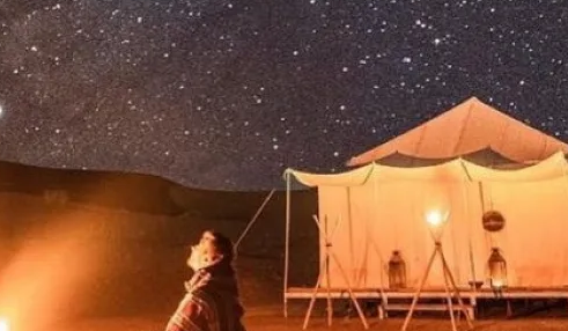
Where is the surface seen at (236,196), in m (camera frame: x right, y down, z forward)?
(-2.53, 1.60, 45.22)

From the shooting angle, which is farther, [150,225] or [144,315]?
[150,225]

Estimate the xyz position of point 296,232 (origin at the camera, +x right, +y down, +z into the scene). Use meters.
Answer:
(0.47, 2.71, 35.61)

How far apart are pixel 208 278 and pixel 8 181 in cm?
3417

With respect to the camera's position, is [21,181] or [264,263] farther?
[21,181]

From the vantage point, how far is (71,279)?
74.2ft

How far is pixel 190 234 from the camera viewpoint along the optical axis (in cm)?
3181

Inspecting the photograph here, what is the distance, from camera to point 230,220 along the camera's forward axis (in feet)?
125

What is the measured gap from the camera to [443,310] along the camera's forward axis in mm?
15789

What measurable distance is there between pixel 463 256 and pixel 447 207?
927 millimetres

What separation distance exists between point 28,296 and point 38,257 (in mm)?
5060

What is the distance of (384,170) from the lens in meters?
14.4

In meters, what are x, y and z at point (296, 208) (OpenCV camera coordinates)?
(0.53, 1.99, 40.15)

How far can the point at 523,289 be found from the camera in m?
14.6

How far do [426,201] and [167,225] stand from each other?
694 inches

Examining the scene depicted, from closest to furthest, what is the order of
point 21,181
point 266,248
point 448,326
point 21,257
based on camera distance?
point 448,326 → point 21,257 → point 266,248 → point 21,181

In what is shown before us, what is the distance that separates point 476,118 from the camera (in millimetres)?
15879

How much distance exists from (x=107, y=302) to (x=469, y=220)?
28.0ft

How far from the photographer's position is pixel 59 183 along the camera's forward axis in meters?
40.6

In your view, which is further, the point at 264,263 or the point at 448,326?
the point at 264,263

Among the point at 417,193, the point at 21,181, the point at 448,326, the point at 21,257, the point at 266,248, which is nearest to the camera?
the point at 448,326

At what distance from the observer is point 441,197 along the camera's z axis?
16320mm

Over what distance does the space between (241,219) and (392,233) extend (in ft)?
74.8
